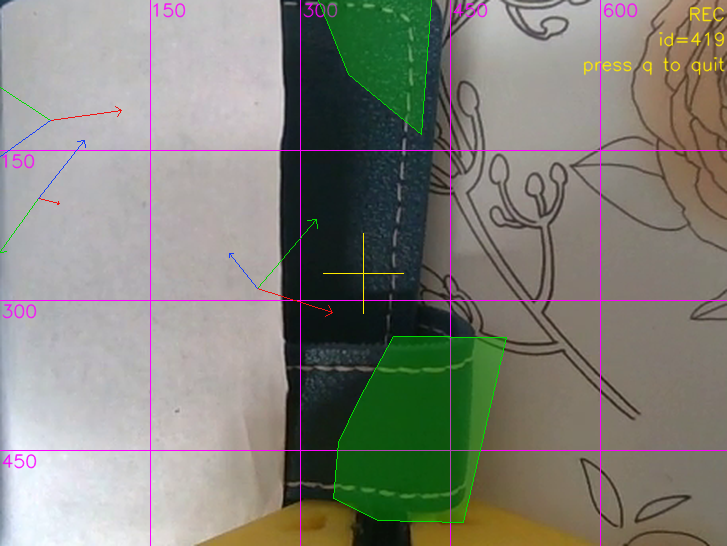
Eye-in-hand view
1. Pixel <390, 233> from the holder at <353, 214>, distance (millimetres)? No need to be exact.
Around 5 mm.
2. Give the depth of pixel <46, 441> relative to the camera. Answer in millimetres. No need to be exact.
Around 89 mm.
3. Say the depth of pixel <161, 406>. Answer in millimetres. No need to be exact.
The depth is 83 mm.
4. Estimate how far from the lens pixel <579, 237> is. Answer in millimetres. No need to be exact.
Roughly 83 mm.
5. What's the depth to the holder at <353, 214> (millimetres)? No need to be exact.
I'd estimate 82 mm.
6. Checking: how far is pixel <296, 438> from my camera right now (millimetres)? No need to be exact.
That's 78 mm.
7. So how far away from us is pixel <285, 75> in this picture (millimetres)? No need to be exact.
82 mm or so.
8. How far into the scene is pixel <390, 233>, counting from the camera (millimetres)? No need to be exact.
I'd estimate 82 mm.
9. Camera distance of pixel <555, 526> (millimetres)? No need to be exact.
87 mm, roughly.
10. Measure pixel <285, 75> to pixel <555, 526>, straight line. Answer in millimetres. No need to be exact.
~73 mm
